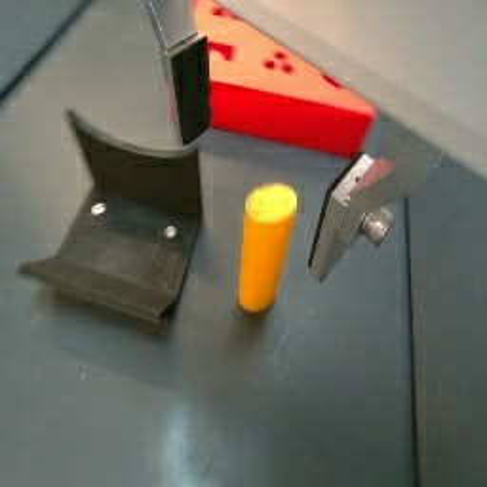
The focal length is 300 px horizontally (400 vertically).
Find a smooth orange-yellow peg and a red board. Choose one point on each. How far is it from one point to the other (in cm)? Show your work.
Smooth orange-yellow peg: at (269, 208), depth ≈ 18.7 cm
Red board: at (259, 88), depth ≈ 32.0 cm
Difference across the image ≈ 10.9 cm
Depth difference = 32.0 − 18.7 = 13.3 cm
Straight-line distance = √(difference across the image² + depth difference²) = √(10.9² + 13.3²) = 17.2 cm
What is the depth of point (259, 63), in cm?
33.9
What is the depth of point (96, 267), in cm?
26.8
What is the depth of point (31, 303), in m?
0.259
